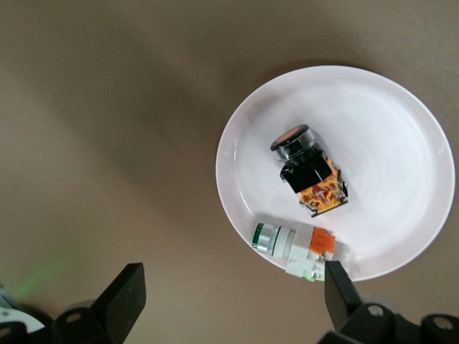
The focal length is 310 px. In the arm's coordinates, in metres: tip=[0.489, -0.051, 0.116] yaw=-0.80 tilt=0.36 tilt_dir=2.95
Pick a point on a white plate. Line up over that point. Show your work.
White plate: at (389, 144)
Where the gripper would land: (279, 183)
Gap right in the image: about 0.085 m
Gap up in the image: about 0.042 m
Image right, in the arm's axes = (cos(yaw), sin(yaw)) = (cos(-0.80), sin(-0.80)) = (0.697, -0.717)
Image up, in the arm's axes = (-sin(yaw), cos(yaw)) = (0.717, 0.697)
Move = gap right * image right + gap up * image up = 0.085 * (0.697, -0.717) + 0.042 * (0.717, 0.697) = (0.089, -0.032) m
Target = tip + move = (0.489, -0.051) + (0.089, -0.032) = (0.578, -0.083) m
Length of the move = sqrt(0.089^2 + (-0.032)^2) = 0.095 m
Lined up before moving (within 0.02 m)? 0.095 >= 0.02, so no
